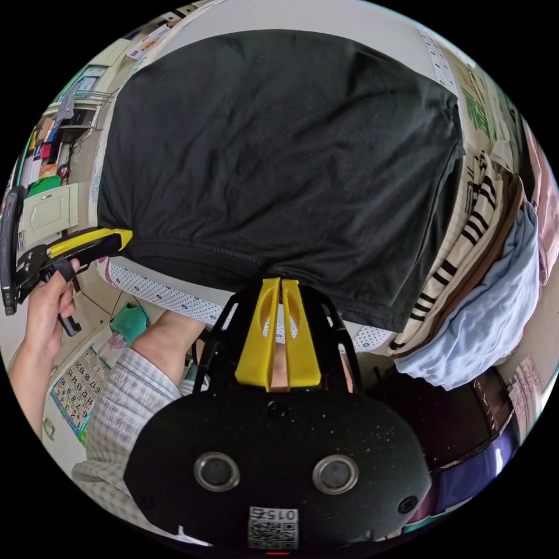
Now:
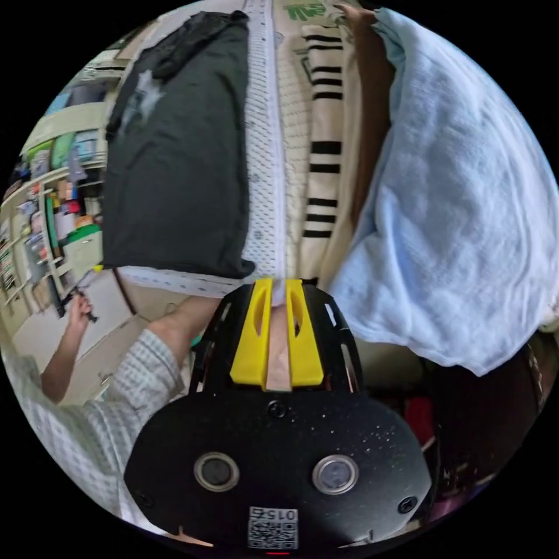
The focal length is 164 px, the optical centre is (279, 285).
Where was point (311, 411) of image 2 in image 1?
on the gripper
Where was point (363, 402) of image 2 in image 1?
on the gripper
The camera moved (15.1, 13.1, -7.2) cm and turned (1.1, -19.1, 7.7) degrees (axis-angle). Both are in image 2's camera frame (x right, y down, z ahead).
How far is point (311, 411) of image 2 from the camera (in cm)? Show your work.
Same point in image 1: it moves with the camera, so can't triangulate
Depth by eye ≈ 4.4 cm
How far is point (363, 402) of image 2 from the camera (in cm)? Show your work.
Same point in image 1: it moves with the camera, so can't triangulate
Depth by eye ≈ 4.5 cm
